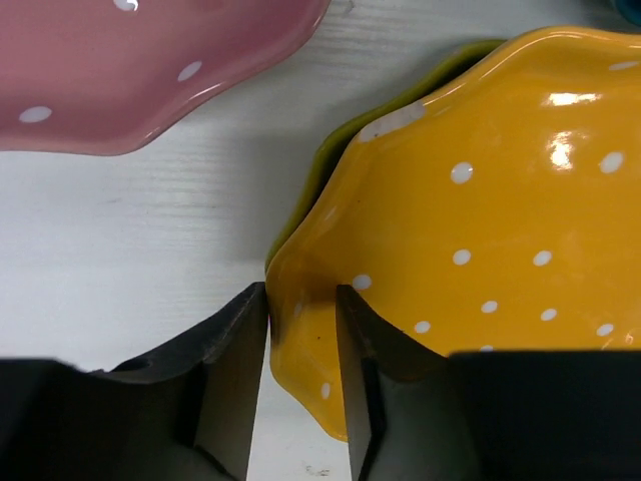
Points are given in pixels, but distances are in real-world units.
The point at 64,335 and the point at 115,139: distance? Spell it out.
Answer:
Thirteen centimetres
The point at 106,61 and the point at 380,280: distance? Spell it out.
Answer:
Eleven centimetres
The point at 511,83 and the point at 28,393: distance? Spell it out.
Answer:
Thirteen centimetres
Is the separation between the point at 511,83 and the camera under 6 centimetres?
Answer:
No
